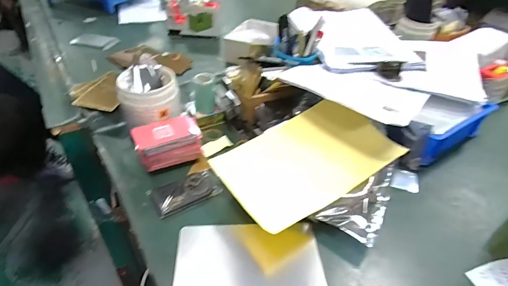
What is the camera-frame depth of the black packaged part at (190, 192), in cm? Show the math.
Edges: (154, 206), (216, 179)
Physical size across the view ≈ 9.9 cm
Size in pixels = √((216 − 154)² + (206 − 179)²) = 68 px
Focal length ≈ 310 px
Depth = focal length × physical size ÷ size in pixels = 310 × 9.9 ÷ 68 = 45.1 cm
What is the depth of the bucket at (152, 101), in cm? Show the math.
Edges: (118, 101), (178, 84)
Physical size across the view ≈ 10.5 cm
Size in pixels = √((178 − 118)² + (101 − 84)²) = 62 px
Depth = focal length × physical size ÷ size in pixels = 310 × 10.5 ÷ 62 = 52.5 cm
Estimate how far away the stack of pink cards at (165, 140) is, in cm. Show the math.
Edges: (135, 152), (201, 134)
Physical size across the view ≈ 11.0 cm
Size in pixels = √((201 − 135)² + (152 − 134)²) = 68 px
Depth = focal length × physical size ÷ size in pixels = 310 × 11.0 ÷ 68 = 50.1 cm
